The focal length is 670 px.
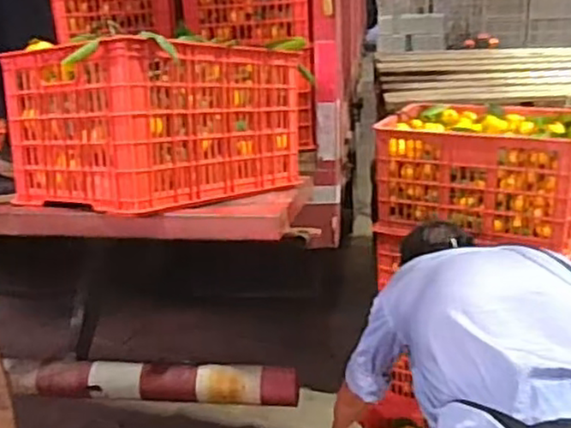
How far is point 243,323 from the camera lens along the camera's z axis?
2.534 meters

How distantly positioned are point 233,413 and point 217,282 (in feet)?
1.707

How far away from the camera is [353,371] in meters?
1.444

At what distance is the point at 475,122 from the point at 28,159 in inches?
43.03

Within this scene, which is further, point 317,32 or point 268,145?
point 317,32

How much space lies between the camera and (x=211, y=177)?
1157 millimetres

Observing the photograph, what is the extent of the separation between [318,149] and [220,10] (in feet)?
1.385

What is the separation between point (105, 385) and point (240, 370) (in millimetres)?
406

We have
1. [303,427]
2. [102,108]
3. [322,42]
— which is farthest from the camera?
[303,427]

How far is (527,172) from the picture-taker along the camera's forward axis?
5.113ft

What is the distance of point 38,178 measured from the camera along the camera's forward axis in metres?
1.135

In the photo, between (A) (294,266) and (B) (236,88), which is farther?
(A) (294,266)

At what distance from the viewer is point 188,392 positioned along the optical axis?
73.70 inches

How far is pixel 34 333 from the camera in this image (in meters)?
2.426

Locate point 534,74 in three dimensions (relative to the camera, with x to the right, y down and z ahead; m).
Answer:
(0.872, -0.488, 2.400)

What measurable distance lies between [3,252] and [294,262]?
3.478ft

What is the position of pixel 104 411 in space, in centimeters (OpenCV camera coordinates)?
(-66.5, 72.6, 242.9)

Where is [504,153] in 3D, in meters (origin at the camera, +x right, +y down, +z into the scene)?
(0.501, -0.138, 1.564)

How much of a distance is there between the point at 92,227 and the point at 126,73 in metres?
0.243

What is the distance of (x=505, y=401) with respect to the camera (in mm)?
922

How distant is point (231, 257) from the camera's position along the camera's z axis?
8.156 feet

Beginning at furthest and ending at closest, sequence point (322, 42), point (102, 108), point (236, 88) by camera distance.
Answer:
point (322, 42), point (236, 88), point (102, 108)

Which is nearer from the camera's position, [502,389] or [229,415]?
[502,389]
